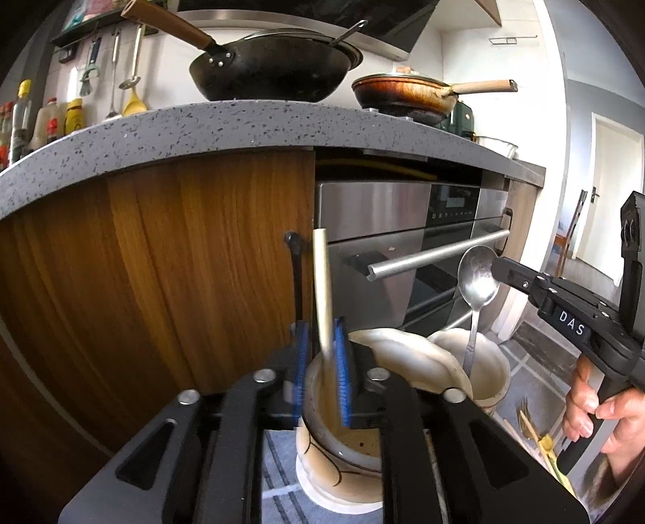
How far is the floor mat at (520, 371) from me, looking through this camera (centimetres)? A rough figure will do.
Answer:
About 26 centimetres.
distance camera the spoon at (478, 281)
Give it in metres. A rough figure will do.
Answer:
About 0.18 metres.
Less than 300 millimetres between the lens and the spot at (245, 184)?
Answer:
Yes.
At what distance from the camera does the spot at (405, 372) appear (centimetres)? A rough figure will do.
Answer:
About 13 centimetres.
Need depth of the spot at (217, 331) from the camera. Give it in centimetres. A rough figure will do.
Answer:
About 28 centimetres.
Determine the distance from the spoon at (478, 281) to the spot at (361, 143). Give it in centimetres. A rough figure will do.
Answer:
About 18 centimetres.
